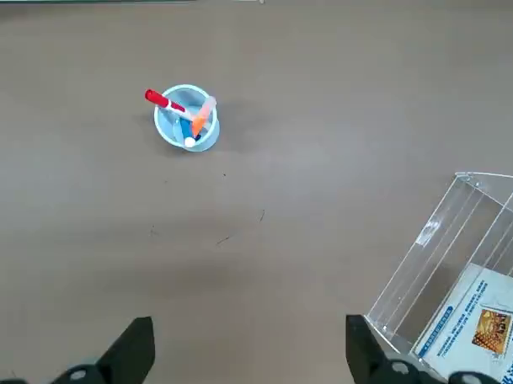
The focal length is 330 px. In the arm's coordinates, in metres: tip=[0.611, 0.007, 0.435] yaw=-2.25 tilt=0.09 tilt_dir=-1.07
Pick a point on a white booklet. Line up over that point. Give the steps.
White booklet: pixel (483, 332)
Going straight down, the gripper lands at: (259, 225)
Offset right in the image ≈ 0.307 m
Offset up in the image ≈ -0.134 m
Image right, in the arm's axes = (cos(yaw), sin(yaw)) = (cos(-2.25), sin(-2.25)) = (-0.628, -0.778)
Image up, in the arm's axes = (-sin(yaw), cos(yaw)) = (0.778, -0.628)
Move = offset right × image right + offset up × image up = 0.307 × (-0.628, -0.778) + (-0.134) × (0.778, -0.628) = (-0.297, -0.155) m
New position = tip + move = (0.611, 0.007) + (-0.297, -0.155) = (0.314, -0.148) m
Distance to move = √((-0.297)² + (-0.155)²) = 0.335 m
Lined up before moving (within 0.02 m)? 0.335 ≥ 0.02, so no
